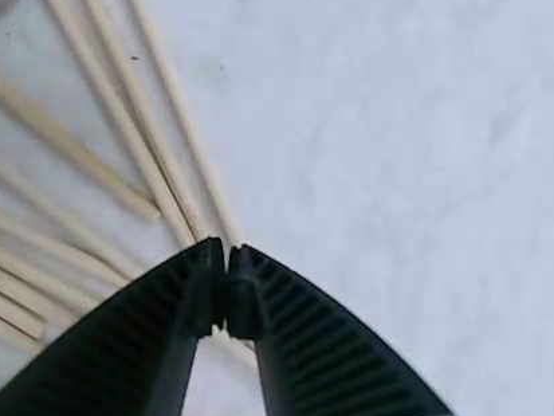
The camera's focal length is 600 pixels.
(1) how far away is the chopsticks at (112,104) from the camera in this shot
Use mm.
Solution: 191 millimeters
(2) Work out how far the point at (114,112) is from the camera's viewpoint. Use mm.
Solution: 191 millimeters
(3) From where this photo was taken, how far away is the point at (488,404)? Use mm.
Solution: 204 millimeters
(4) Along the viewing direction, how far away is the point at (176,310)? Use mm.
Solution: 112 millimeters
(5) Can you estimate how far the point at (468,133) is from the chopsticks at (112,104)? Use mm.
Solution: 115 millimeters
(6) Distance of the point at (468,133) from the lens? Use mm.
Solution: 196 millimeters
